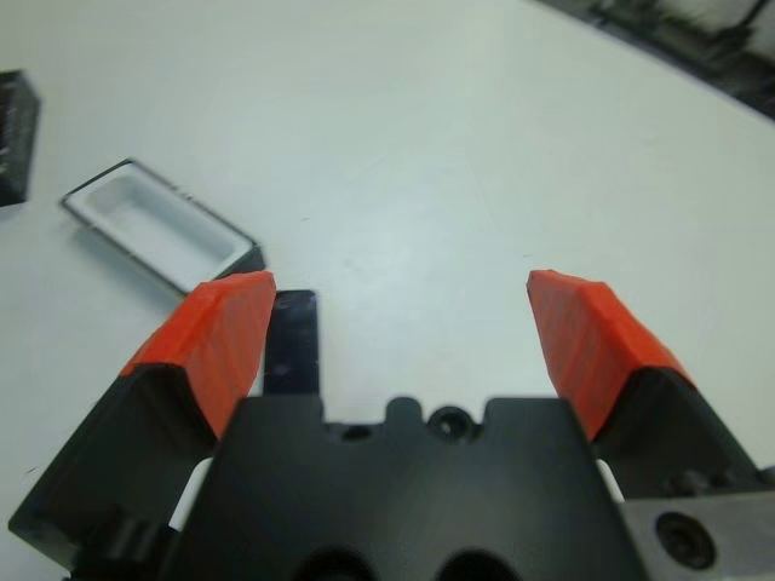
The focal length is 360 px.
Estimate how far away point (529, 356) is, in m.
0.210
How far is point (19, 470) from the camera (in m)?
0.147
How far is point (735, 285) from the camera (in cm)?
26.5
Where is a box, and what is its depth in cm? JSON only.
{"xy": [161, 225], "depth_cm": 21.3}
